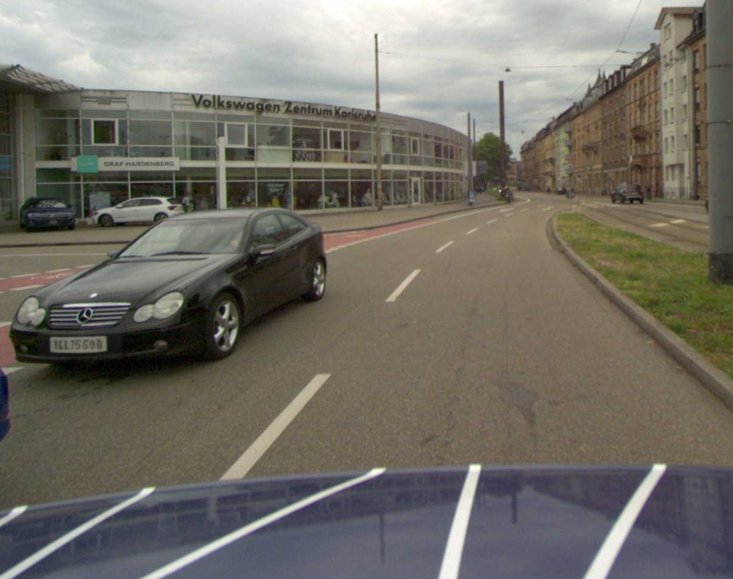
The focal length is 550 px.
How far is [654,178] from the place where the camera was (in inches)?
2117

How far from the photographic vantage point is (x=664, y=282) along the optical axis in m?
8.03

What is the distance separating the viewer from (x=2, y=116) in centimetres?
3146

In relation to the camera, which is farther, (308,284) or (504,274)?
(504,274)

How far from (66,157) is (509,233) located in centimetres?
2708

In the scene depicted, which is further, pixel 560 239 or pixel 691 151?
pixel 691 151

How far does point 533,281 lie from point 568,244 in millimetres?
4895

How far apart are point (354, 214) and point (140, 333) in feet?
98.7

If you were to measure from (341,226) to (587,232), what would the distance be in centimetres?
1398

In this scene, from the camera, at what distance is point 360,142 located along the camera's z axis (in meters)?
40.5

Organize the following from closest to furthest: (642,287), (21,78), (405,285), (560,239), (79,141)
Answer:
(642,287) → (405,285) → (560,239) → (21,78) → (79,141)

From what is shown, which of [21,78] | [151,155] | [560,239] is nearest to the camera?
[560,239]

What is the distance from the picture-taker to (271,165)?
1355 inches

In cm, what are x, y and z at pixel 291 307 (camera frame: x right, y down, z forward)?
(-90, 20, 775)

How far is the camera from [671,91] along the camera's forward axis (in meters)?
45.5

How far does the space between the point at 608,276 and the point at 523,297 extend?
63.2 inches

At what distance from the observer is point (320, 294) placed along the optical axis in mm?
8372

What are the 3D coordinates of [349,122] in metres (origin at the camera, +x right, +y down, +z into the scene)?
(-1.00, -11.37, 37.02)

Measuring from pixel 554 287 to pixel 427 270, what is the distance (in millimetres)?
3287

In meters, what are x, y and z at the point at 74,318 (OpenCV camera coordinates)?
(-2.29, 0.18, 5.14)

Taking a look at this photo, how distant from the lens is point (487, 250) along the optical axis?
46.3 feet

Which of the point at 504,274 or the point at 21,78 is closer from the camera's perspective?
the point at 504,274

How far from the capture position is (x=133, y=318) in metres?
5.24
